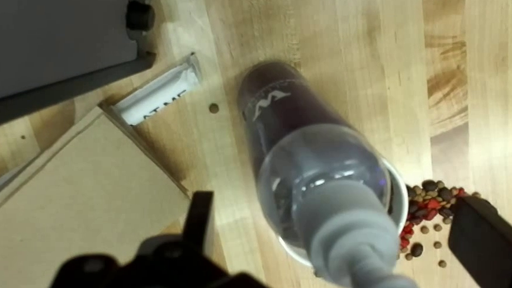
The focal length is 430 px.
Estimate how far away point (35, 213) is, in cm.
27.9
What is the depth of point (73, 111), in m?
0.287
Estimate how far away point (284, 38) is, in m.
0.277
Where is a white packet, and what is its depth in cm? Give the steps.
Location: (160, 92)
Edge pixels: (152, 79), (168, 104)
Apparent size = √((168 - 152)² + (104 - 79)²) = 30 px
True size ≈ 2.0 cm
Depth = focal length · true size / apparent size = 430 · 2.0 / 30 = 28.7 cm
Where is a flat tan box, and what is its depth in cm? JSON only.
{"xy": [52, 232], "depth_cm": 28.5}
